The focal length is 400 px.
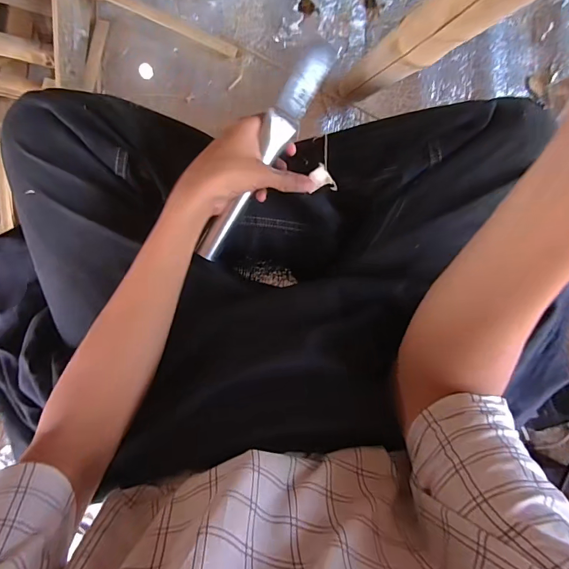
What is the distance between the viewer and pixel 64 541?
0.978 feet

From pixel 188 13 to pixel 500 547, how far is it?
743 mm

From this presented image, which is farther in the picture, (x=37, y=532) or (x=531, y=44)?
(x=531, y=44)

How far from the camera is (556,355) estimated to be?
1.440ft

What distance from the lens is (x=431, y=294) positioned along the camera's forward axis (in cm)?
34.4

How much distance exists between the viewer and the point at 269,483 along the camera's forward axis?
1.021 feet

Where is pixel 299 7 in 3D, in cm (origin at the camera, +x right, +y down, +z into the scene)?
(2.3, -45.2, 59.8)

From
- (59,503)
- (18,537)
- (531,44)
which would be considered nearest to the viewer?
(18,537)

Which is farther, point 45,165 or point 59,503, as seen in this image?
point 45,165

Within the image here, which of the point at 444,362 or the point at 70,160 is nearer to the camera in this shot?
the point at 444,362

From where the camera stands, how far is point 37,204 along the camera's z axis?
384mm

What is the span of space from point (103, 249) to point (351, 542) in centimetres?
32.9

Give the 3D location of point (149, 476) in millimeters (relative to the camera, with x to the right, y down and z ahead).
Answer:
(-128, 174, 381)

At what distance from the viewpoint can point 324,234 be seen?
47.3 cm

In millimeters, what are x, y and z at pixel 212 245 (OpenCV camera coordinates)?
(-83, -47, 437)

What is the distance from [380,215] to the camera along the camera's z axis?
18.05 inches

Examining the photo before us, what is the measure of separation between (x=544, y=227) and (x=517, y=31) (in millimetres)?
541

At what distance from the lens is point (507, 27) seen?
591mm

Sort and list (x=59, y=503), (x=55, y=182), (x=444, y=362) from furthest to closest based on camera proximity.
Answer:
(x=55, y=182) → (x=444, y=362) → (x=59, y=503)

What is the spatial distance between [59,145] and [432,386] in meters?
0.420

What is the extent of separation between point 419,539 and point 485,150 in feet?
1.173

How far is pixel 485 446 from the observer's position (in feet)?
1.029

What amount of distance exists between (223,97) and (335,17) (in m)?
0.219
